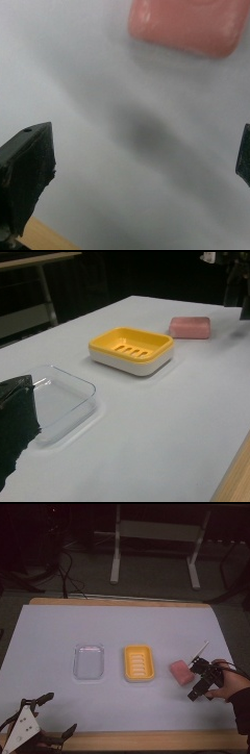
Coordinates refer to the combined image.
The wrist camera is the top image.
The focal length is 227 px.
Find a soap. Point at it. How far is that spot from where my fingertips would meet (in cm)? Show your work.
Where the fingertips would meet: at (140, 137), depth ~ 11.2 cm
Soap: at (191, 24), depth ~ 10.0 cm
Ahead = object depth - fingertip depth = 10.0 - 11.2 = -1.2 cm
Right of the fingertips ~ 2.2 cm
Down from the fingertips ~ -5.1 cm
Distance = sqrt(ahead**2 + right**2 + down**2) = sqrt((-1.2)**2 + 2.2**2 + (-5.1)**2) = 5.7 cm
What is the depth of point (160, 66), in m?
0.14
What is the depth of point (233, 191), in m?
0.16
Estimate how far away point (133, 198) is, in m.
0.16
